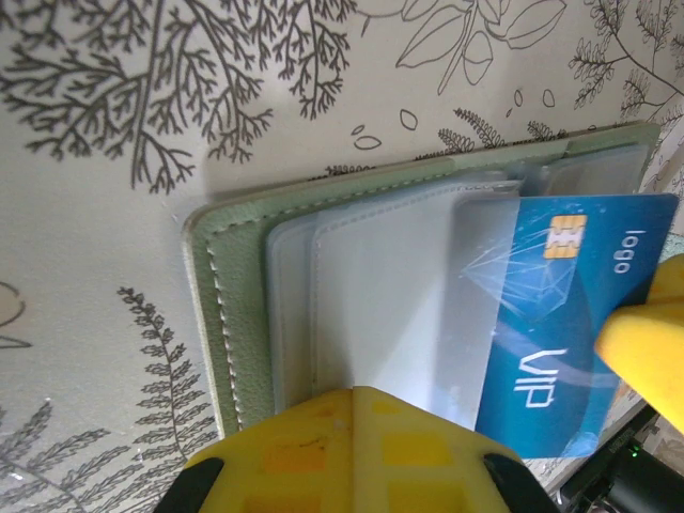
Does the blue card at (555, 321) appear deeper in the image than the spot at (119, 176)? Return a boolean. true
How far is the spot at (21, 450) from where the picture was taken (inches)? 2.5 inches
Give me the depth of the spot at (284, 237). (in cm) 7.2 centimeters
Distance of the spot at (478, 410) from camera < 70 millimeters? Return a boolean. false
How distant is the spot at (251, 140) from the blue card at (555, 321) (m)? 0.089 meters
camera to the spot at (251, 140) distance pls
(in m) 0.064 meters
